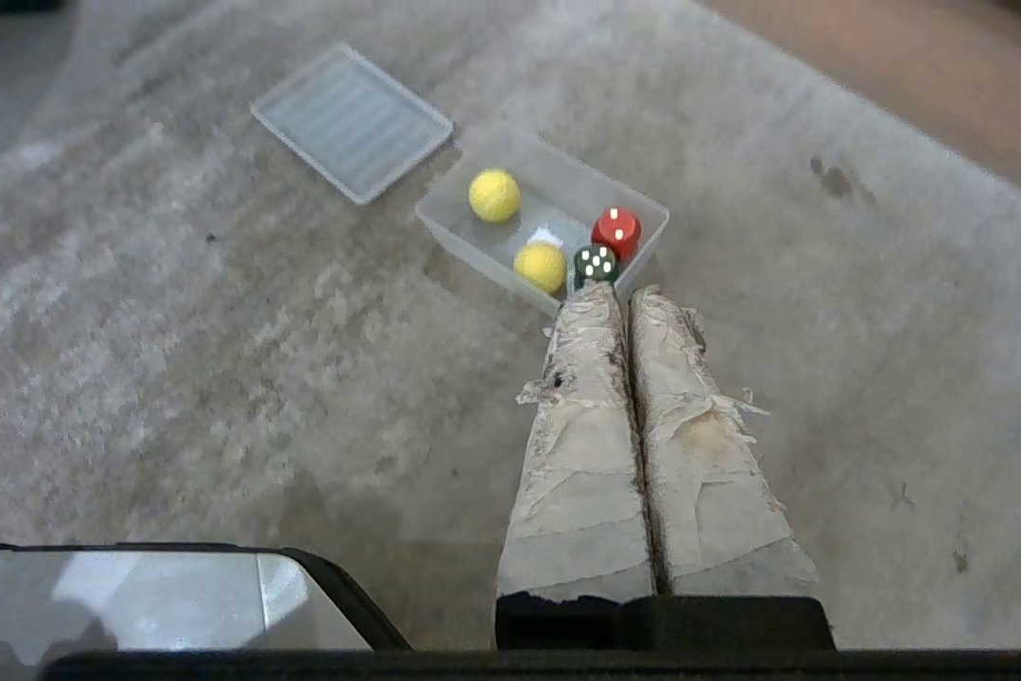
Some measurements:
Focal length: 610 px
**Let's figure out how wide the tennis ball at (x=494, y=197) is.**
6.7cm.

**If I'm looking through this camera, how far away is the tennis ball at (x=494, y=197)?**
78.0cm.

